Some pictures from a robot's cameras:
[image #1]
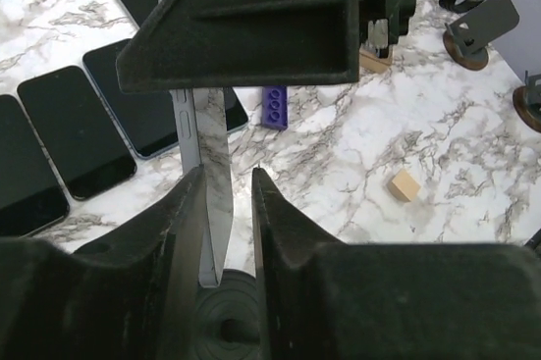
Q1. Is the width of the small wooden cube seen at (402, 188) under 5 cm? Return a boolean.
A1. true

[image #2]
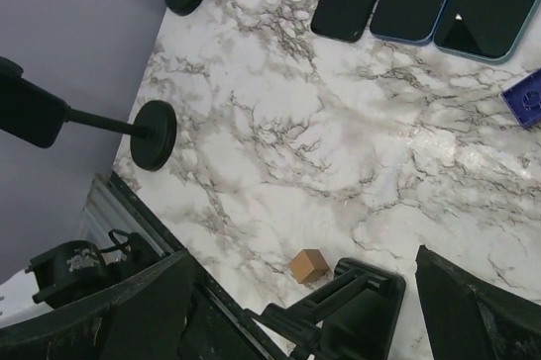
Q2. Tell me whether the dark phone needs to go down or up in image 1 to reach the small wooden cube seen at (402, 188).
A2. down

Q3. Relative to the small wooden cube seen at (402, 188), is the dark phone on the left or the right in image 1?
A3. left

